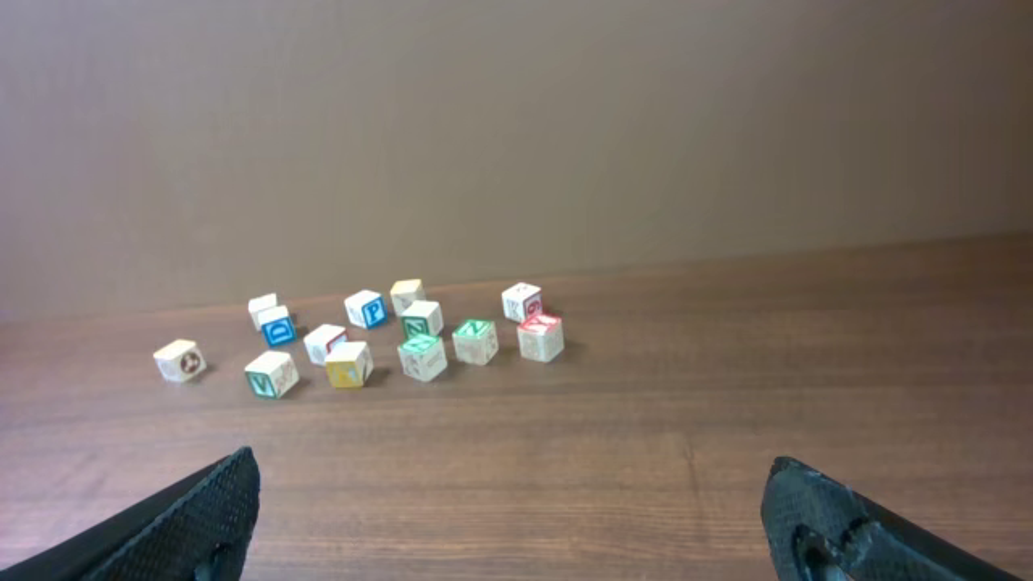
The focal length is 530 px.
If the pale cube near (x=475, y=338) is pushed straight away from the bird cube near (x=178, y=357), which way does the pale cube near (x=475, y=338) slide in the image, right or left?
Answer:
right
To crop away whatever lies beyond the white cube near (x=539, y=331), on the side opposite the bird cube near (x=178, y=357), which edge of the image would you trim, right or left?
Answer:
right
